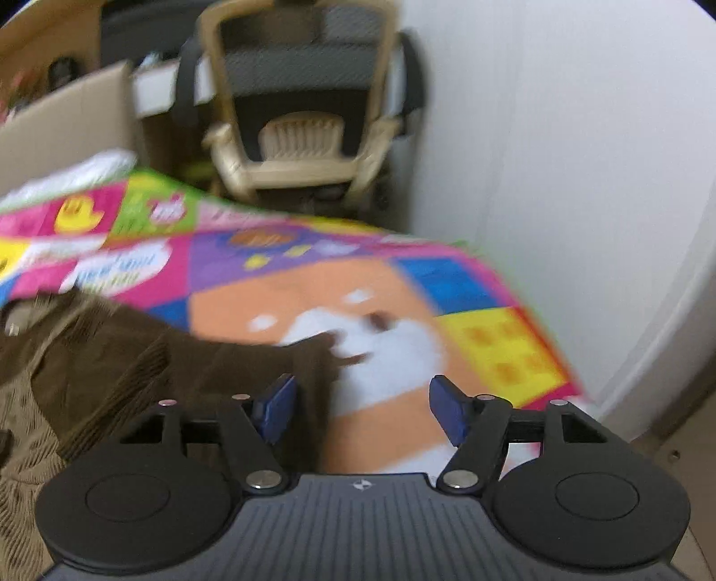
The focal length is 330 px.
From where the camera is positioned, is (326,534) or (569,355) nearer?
(326,534)

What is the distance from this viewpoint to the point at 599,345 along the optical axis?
1.087 feet

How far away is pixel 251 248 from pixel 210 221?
0.396 m

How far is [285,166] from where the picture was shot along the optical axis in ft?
2.451

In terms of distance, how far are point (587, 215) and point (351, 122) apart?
2.017ft

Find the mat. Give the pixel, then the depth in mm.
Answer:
(402,295), 277 mm

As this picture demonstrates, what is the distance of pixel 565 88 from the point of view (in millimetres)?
301

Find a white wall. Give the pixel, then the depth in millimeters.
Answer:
[559, 156], 353 millimeters

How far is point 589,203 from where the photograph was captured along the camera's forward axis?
322 millimetres

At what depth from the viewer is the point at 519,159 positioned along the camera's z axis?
0.439 meters

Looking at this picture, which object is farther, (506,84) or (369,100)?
(369,100)

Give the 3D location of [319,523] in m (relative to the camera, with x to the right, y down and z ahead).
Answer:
(-0.007, 0.035, 0.045)

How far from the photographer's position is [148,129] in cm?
93.3

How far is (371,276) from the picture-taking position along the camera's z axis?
0.960 feet

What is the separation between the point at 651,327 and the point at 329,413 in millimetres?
326

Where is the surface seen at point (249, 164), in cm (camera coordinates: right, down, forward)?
(-28.1, -34.4, 74.4)

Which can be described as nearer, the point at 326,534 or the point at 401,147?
the point at 326,534

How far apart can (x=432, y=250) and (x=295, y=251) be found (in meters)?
0.156

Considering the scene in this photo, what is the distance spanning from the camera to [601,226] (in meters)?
0.310

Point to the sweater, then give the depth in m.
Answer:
(112, 357), 0.184 m
